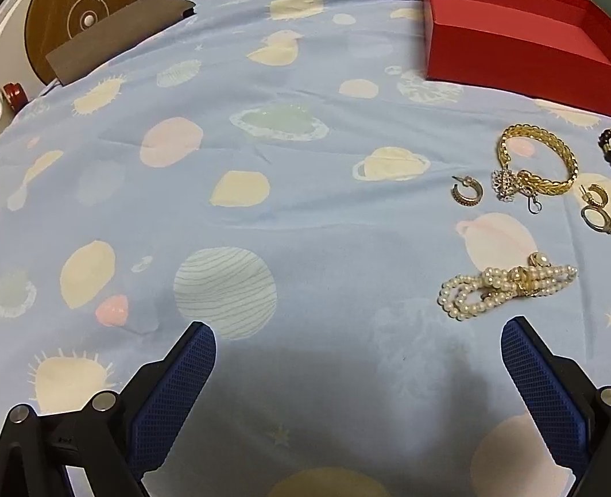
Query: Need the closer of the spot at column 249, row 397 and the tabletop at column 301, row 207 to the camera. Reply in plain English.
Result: Of the spot at column 249, row 397 and the tabletop at column 301, row 207, the camera is closer to the spot at column 249, row 397.
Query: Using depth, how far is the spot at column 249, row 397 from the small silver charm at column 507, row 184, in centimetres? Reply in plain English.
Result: The spot at column 249, row 397 and the small silver charm at column 507, row 184 sit about 17.7 centimetres from each other.
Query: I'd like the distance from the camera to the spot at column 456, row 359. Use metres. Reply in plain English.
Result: From where the picture was taken, the spot at column 456, row 359 is about 0.137 metres away.
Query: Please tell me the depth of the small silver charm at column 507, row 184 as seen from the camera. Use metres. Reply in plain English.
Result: Looking through the camera, the small silver charm at column 507, row 184 is about 0.180 metres away.
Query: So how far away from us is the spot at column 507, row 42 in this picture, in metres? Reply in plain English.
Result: The range from the camera to the spot at column 507, row 42 is 0.193 metres.
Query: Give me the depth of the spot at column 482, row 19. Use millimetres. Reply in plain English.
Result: From the viewpoint of this photo, the spot at column 482, row 19 is 308 millimetres away.
